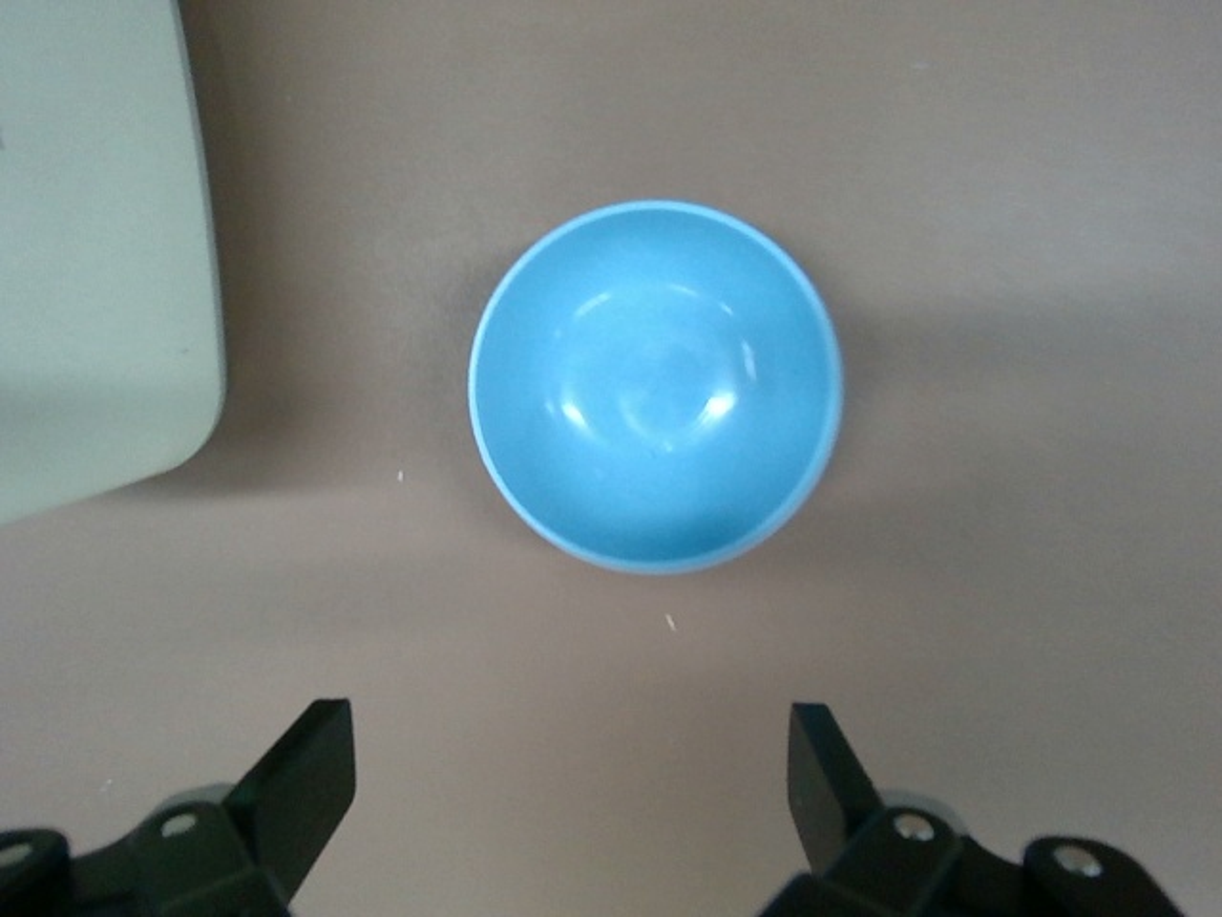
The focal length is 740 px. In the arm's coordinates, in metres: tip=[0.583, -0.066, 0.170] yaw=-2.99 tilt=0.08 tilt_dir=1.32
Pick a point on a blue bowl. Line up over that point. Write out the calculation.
Blue bowl: at (655, 390)
Going straight down, the gripper lands at: (604, 548)
Gap right in the picture ~ 0.022 m
Gap up in the picture ~ 0.071 m
Picture right, in the arm's axes = (cos(yaw), sin(yaw)) = (cos(-2.99), sin(-2.99)) = (-0.989, -0.151)
Picture up, in the arm's axes = (-sin(yaw), cos(yaw)) = (0.151, -0.989)
Move = gap right * picture right + gap up * picture up = 0.022 * (-0.989, -0.151) + 0.071 * (0.151, -0.989) = (-0.011, -0.074) m
Target = tip + move = (0.583, -0.066) + (-0.011, -0.074) = (0.572, -0.140) m
Length of the move = sqrt((-0.011)**2 + (-0.074)**2) = 0.075 m
Lined up already (within 0.02 m)? 0.075 >= 0.02, so no
